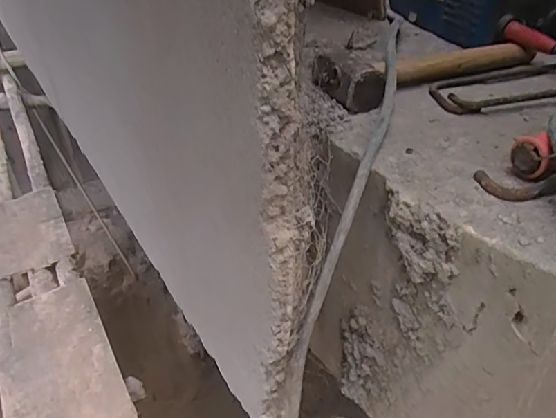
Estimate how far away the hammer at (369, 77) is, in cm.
58.2
